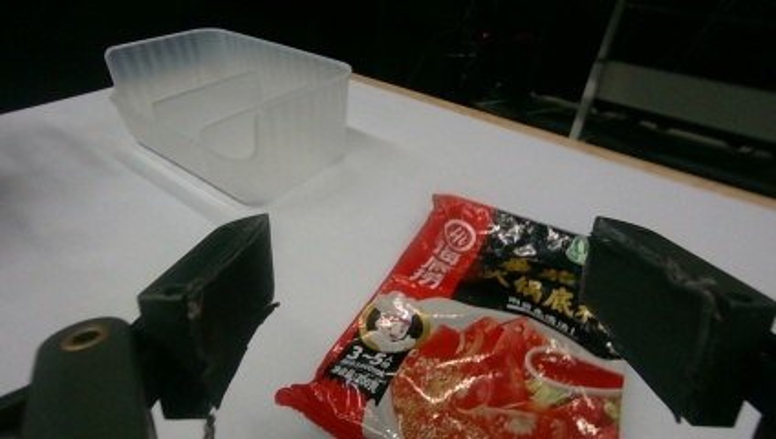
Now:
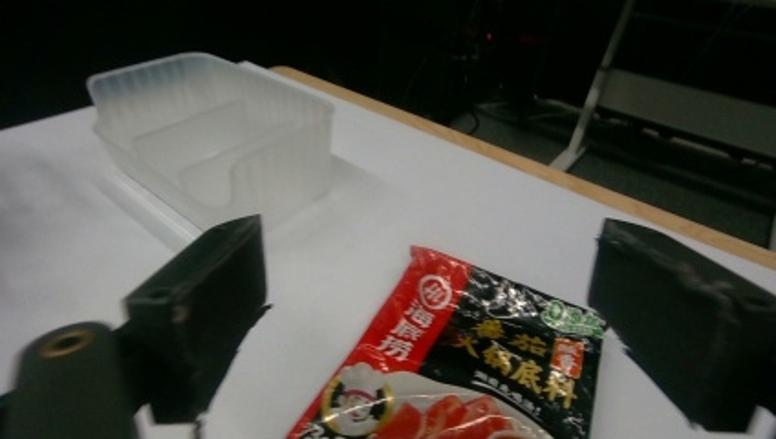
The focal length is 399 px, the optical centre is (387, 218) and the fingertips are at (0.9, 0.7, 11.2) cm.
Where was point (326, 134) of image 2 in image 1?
[344, 94]
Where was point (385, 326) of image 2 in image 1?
[415, 261]
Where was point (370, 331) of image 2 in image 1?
[401, 265]
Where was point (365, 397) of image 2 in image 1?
[401, 321]
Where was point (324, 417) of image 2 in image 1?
[363, 339]
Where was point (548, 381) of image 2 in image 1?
[579, 306]
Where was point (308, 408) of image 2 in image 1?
[345, 332]
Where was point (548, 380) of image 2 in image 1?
[579, 305]
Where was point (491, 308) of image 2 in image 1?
[517, 246]
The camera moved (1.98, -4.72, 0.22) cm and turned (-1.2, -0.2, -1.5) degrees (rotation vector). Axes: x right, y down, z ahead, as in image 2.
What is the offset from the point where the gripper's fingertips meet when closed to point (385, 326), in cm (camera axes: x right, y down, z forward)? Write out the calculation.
Same point in image 1: (415, 261)
Lens distortion: small
Without the rotation = (415, 261) rotated by (1.2, 0.2, 1.5) degrees = (415, 253)
Disparity in y = 253 − 326 = -73 px
Pixels from centre = 253 − 218 = 35 px
Depth = (focal length × move down − pixels from centre × move ahead) ÷ disparity = (399 × (-4.72) − 35 × 0.22) ÷ (-73) = (-1883.28 − 7.7) ÷ (-73) = -1890.98 ÷ (-73) = 25.9 cm
Right of the camera = (x − centre x) × depth ÷ focal length = (385 − 387) × 25.9 ÷ 399 = -0.1 cm
Down from the camera = (y − centre y) × depth ÷ focal length = (326 − 218) × 25.9 ÷ 399 = 7.0 cm
From the fingertips = (right, down, depth) − fingertips = (-0.1, 7.0, 25.9) − (0.9, 0.7, 11.2) = (-1.0, 6.3, 14.7) cm
Between the fingers? no
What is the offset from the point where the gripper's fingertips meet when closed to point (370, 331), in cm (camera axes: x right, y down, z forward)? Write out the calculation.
Same point in image 1: (401, 265)
Lens distortion: small
Without the rotation = (401, 265) rotated by (1.2, 0.2, 1.5) degrees = (401, 257)
Disparity in y = 257 − 331 = -74 px
Pixels from centre = 257 − 218 = 39 px
Depth = (focal length × move down − pixels from centre × move ahead) ÷ disparity = (399 × (-4.72) − 39 × 0.22) ÷ (-74) = (-1883.28 − 8.58) ÷ (-74) = -1891.86 ÷ (-74) = 25.6 cm
Right of the camera = (x − centre x) × depth ÷ focal length = (370 − 387) × 25.6 ÷ 399 = -1.1 cm
Down from the camera = (y − centre y) × depth ÷ focal length = (331 − 218) × 25.6 ÷ 399 = 7.3 cm
From the fingertips = (right, down, depth) − fingertips = (-1.1, 7.3, 25.6) − (0.9, 0.7, 11.2) = (-2.0, 6.6, 14.4) cm
Between the fingers? no
